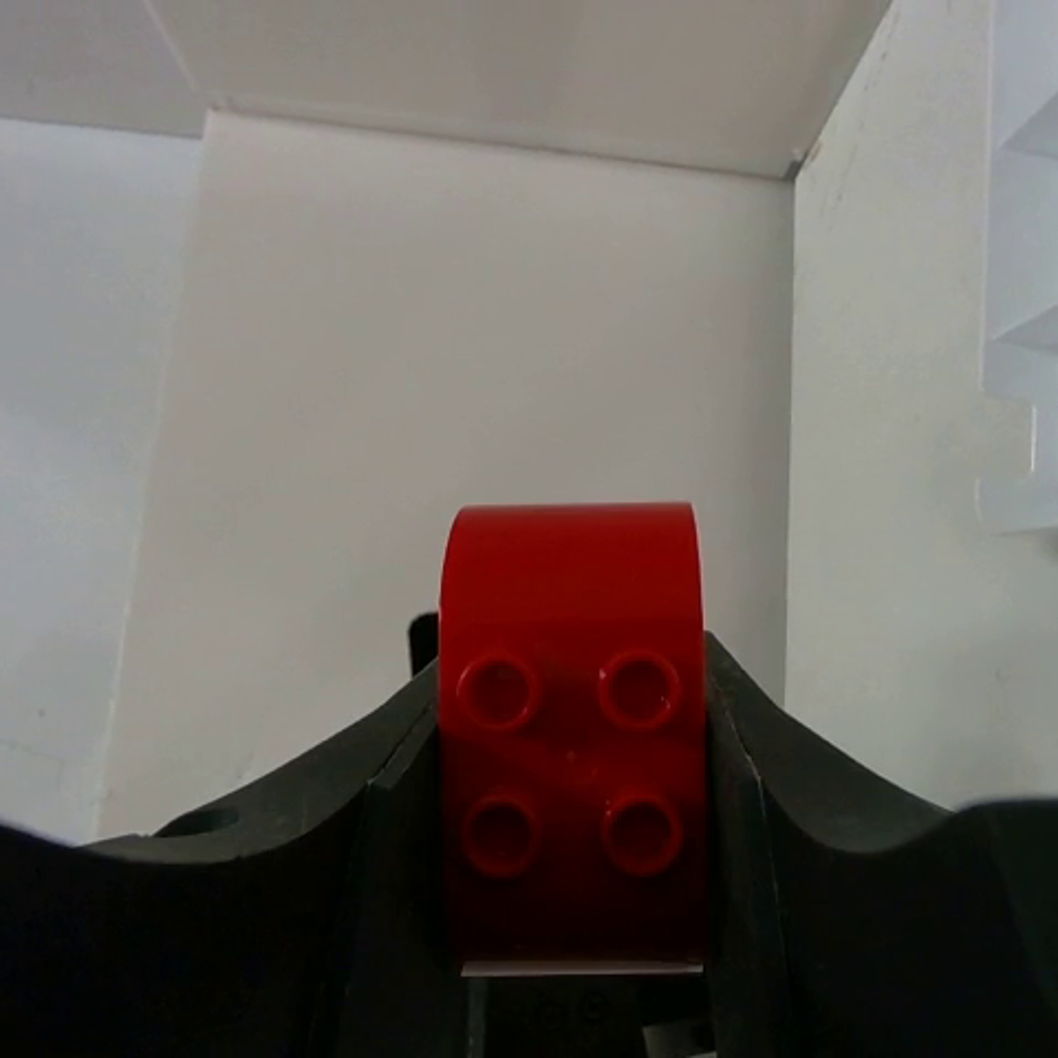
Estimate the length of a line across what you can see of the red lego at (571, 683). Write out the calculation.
Actual size ≈ 5.4 cm
Endpoints: (571, 508), (571, 957)
Size in the image = 957 − 508 = 449 px
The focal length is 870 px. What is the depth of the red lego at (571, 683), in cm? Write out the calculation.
Depth = focal length × actual size / size in the image = 870 × 5.4 / 449 = 10.5 cm
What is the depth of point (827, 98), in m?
0.70
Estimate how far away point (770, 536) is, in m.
0.80
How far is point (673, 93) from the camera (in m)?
0.72
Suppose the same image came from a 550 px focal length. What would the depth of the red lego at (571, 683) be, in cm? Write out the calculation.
Depth = focal length × actual size / size in the image = 550 × 5.4 / 449 = 6.6 cm
